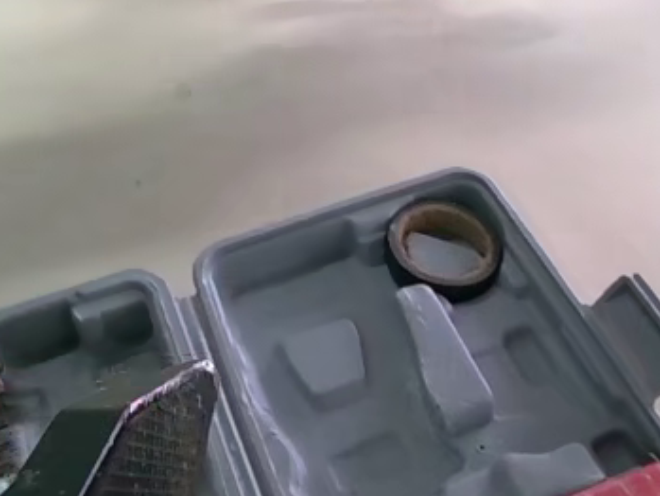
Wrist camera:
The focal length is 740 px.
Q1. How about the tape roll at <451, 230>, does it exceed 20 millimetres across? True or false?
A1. True

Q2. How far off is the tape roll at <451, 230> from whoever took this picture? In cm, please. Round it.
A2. 29 centimetres

